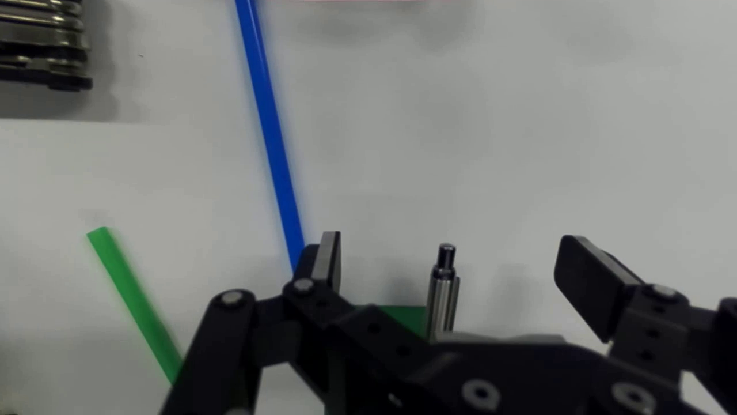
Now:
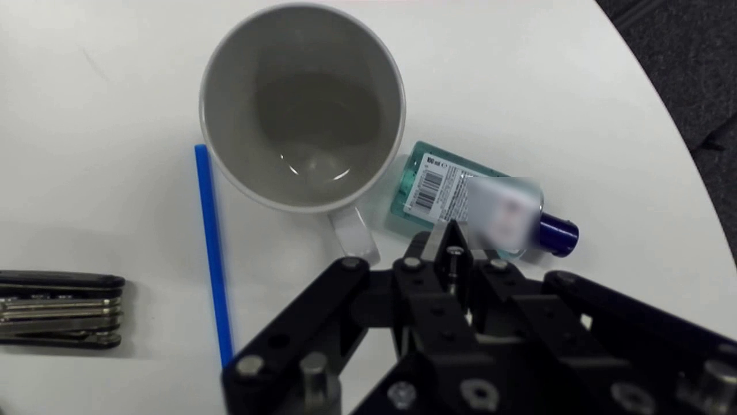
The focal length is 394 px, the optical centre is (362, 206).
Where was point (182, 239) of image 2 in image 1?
out of view
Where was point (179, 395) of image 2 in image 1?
[196, 178]
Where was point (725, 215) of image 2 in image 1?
out of view
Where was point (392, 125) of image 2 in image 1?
out of view
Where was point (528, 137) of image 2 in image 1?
out of view
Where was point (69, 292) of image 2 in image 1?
out of view
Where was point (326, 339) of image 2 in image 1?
on the gripper
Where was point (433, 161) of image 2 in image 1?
out of view
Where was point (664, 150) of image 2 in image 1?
out of view
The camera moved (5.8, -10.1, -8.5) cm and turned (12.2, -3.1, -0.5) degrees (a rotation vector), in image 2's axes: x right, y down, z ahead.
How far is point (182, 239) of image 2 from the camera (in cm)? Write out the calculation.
In image 1: out of view, so can't triangulate
Depth ≈ 26.6 cm
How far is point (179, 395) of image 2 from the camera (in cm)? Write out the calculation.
In image 1: (196, 178)
Lens distortion: small
With the camera's turn undone = (196, 178) rotated by (-12.2, 3.1, 0.5) degrees = (219, 261)
Parallax in y = 261 − 395 = -134 px
Pixels from centre = 261 − 206 = 55 px
Depth = (focal length × move down − pixels from centre × move ahead) ÷ parallax = (394 × (-10.1) − 55 × (-8.5)) ÷ (-134) = (-3979.4 − (-467.5)) ÷ (-134) = -3511.9 ÷ (-134) = 26.2 cm
